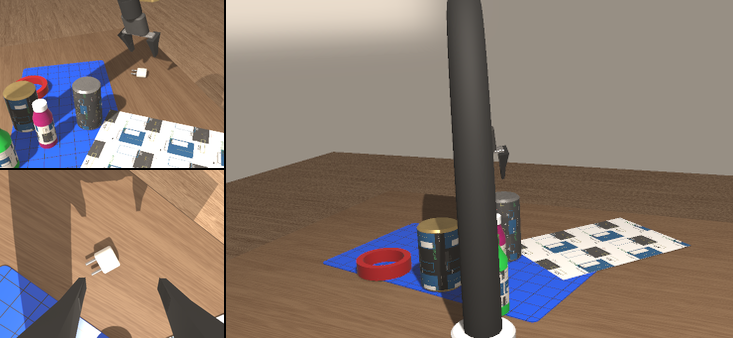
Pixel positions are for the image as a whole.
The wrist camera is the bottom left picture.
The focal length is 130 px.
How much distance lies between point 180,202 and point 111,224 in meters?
1.173

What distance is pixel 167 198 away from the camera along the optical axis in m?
1.140

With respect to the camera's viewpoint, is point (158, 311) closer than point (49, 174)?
No

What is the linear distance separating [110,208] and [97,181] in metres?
0.044

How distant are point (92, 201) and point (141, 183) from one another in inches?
3.32

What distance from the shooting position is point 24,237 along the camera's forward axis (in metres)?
0.209

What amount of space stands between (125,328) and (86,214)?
21.5 cm

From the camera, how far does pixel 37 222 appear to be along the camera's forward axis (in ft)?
0.683

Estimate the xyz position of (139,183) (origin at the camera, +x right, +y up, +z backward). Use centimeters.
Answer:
(4.4, 11.3, -21.7)

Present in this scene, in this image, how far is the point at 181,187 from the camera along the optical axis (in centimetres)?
114.1

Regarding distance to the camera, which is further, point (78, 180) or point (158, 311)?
point (158, 311)

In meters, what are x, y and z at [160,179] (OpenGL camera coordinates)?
(0.398, 0.611, -1.112)

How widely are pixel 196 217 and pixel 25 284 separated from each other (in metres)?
1.370

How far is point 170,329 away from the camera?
0.262 meters

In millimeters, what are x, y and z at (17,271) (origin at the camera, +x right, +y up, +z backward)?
(-151, -28, -215)

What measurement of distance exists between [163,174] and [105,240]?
116.8 centimetres

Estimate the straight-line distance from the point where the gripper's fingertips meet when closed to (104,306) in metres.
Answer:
0.119

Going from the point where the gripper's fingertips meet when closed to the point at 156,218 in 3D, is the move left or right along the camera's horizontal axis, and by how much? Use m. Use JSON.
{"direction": "right", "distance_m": 0.064}

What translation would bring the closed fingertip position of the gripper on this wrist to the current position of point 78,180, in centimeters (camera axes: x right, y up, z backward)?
(-6.2, 14.3, -6.4)

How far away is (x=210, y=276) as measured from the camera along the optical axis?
25.5cm

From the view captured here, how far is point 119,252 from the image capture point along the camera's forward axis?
22.9 cm

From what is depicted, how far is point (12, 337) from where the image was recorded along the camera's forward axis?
0.227 metres

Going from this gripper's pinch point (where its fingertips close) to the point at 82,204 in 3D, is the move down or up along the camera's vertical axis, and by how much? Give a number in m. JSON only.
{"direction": "up", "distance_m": 0.109}

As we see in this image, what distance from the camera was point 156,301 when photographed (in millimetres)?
250
